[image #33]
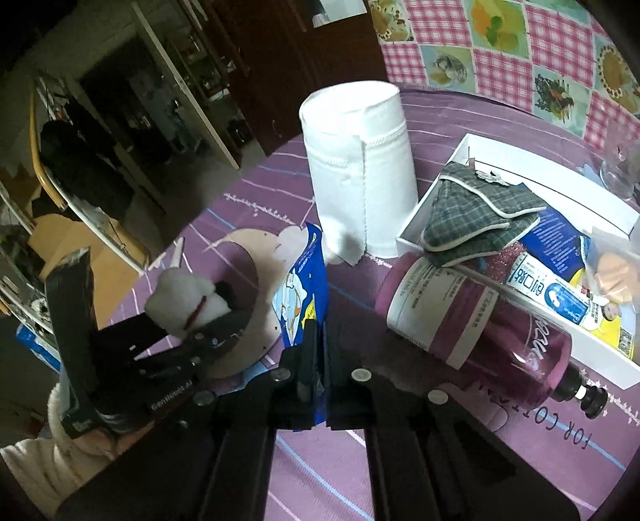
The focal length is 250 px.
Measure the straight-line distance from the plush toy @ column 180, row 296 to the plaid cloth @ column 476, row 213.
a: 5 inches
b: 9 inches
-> b
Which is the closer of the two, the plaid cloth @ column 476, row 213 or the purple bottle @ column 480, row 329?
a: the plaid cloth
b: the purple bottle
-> b
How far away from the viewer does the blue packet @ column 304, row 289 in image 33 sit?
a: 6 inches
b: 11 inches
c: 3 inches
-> a
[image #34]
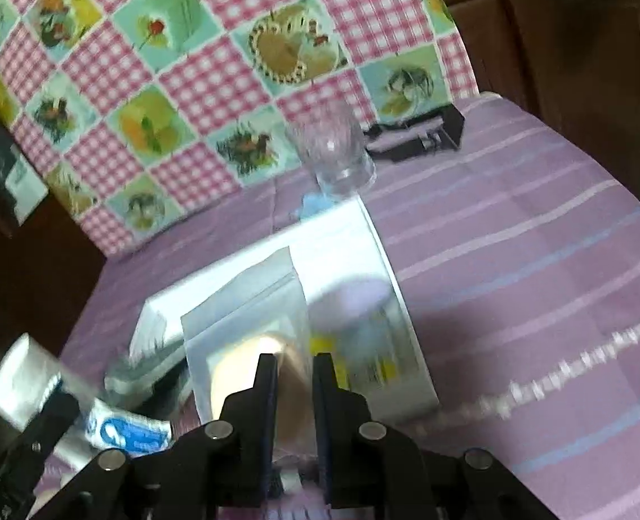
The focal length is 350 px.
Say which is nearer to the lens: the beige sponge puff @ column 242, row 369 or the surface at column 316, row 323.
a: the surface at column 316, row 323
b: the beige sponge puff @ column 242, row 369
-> b
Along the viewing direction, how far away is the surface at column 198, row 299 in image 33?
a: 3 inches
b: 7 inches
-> b
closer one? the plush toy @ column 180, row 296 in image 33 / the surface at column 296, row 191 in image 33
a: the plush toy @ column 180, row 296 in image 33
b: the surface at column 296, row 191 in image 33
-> a
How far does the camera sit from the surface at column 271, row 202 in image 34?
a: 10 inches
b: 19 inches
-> b
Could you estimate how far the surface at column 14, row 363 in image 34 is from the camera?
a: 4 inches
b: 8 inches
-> b
